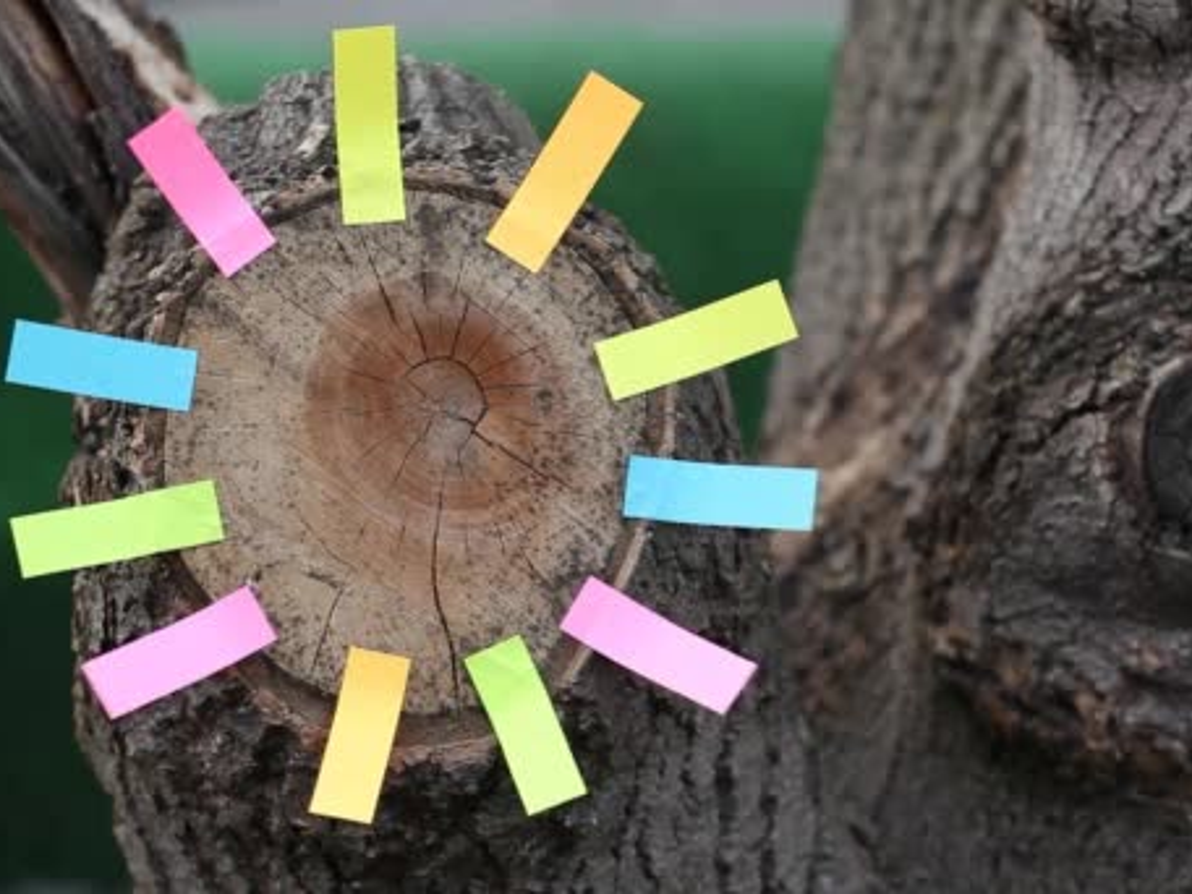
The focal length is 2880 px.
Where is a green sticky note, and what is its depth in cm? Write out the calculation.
Location: (116, 529)
Opposite edges: (14, 550), (218, 511)
Span in pixels = sqrt((218 - 14)^2 + (550 - 511)^2) = 208 px
Physical span: about 5.1 cm
Distance = focal length * physical span / span in pixels = 2880 * 5.1 / 208 = 70.6 cm
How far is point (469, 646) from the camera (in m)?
0.716
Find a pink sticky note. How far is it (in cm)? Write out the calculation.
Location: (654, 646)
Opposite edges: (573, 605), (741, 691)
Span in pixels = sqrt((741 - 573)^2 + (691 - 605)^2) = 189 px
Physical span: about 4.7 cm
Distance = focal length * physical span / span in pixels = 2880 * 4.7 / 189 = 71.6 cm
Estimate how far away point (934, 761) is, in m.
0.875
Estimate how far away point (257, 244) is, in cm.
72.4
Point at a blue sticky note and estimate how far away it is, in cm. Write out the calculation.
Location: (720, 495)
Opposite edges: (628, 487), (814, 500)
Span in pixels = sqrt((814 - 628)^2 + (500 - 487)^2) = 186 px
Physical span: about 4.7 cm
Distance = focal length * physical span / span in pixels = 2880 * 4.7 / 186 = 72.8 cm
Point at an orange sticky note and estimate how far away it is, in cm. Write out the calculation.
Location: (565, 171)
Opposite edges: (511, 257), (618, 87)
Span in pixels = sqrt((618 - 511)^2 + (257 - 87)^2) = 201 px
Physical span: about 5.1 cm
Distance = focal length * physical span / span in pixels = 2880 * 5.1 / 201 = 73.1 cm
